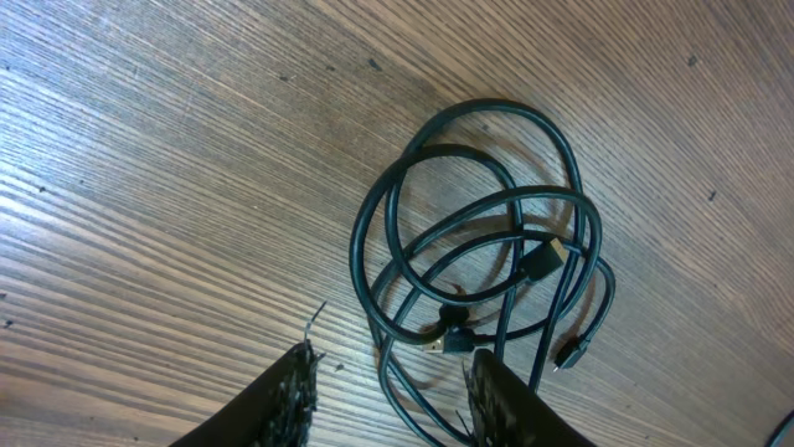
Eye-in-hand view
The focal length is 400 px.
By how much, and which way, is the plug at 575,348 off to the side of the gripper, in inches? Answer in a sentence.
Lining my fingers up with the plug at 575,348 takes a sideways move of 4.8 in right.

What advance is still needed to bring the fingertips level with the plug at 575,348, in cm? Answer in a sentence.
The remaining forward travel before the fingers are even with the plug at 575,348 is 14.0 cm.

